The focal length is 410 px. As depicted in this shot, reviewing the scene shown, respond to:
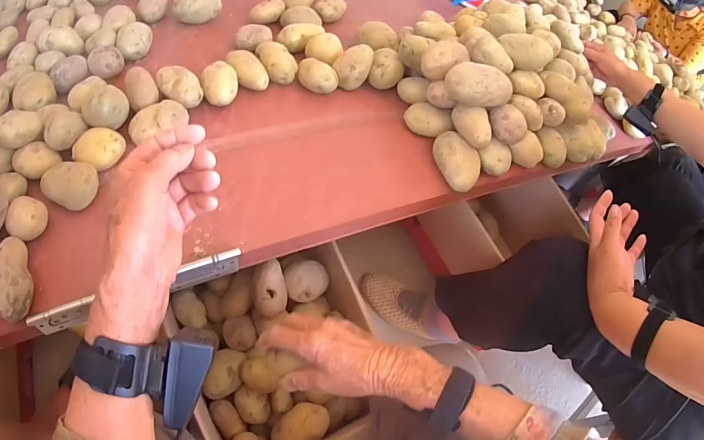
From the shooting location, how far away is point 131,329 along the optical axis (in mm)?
224

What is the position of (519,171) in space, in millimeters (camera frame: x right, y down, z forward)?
(257, -78, 590)

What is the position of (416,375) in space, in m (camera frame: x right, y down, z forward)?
(0.055, 0.133, 0.330)

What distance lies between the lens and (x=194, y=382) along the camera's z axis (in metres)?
0.25

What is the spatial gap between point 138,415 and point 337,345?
7.26 inches

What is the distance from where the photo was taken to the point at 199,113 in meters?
0.51

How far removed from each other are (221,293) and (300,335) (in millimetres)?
297

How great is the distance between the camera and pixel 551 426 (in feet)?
0.92

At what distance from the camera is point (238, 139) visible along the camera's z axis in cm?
50.8

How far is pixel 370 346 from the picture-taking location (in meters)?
0.36

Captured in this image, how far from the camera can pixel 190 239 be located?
0.41 meters

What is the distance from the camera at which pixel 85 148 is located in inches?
15.86

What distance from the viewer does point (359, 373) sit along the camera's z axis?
33.7 cm

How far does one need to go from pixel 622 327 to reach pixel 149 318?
0.45 meters

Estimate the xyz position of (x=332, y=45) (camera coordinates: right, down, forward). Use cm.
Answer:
(-3.2, -26.6, 57.9)

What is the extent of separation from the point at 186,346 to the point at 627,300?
43.5 cm
